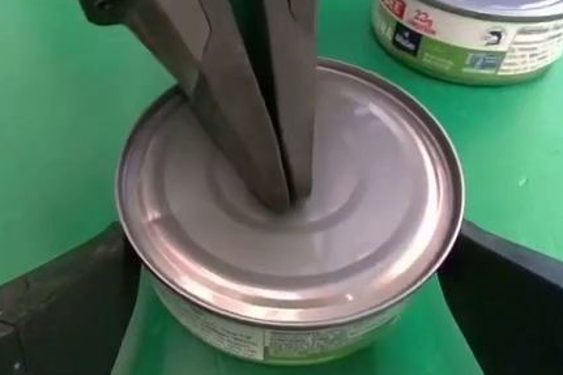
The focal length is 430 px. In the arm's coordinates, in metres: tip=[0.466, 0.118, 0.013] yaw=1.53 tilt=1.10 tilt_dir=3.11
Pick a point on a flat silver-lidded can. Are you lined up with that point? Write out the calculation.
Flat silver-lidded can: at (295, 213)
Spot straight below the gripper: (289, 236)
Error right in the image ≈ 0.001 m
Error up in the image ≈ -0.001 m
Image right, in the arm's axes = (cos(yaw), sin(yaw)) = (cos(1.53), sin(1.53)) = (0.041, 0.999)
Image up, in the arm's axes = (-sin(yaw), cos(yaw)) = (-0.999, 0.041)
Move = error right × image right + error up × image up = 0.001 × (0.041, 0.999) + (-0.001) × (-0.999, 0.041) = (0.001, 0.001) m
Goal = tip + move = (0.466, 0.118) + (0.001, 0.001) = (0.467, 0.119) m
Length of the move = √(0.001² + 0.001²) = 0.001 m
Lined up (within 0.02 m)? 0.001 < 0.02, so yes
